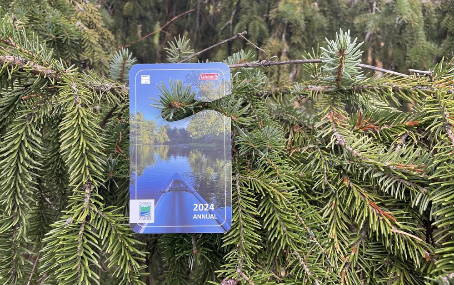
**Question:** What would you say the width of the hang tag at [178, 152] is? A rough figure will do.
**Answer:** 3 in

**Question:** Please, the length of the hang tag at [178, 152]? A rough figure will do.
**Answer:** 5 in

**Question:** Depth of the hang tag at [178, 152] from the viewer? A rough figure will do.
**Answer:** 10 in

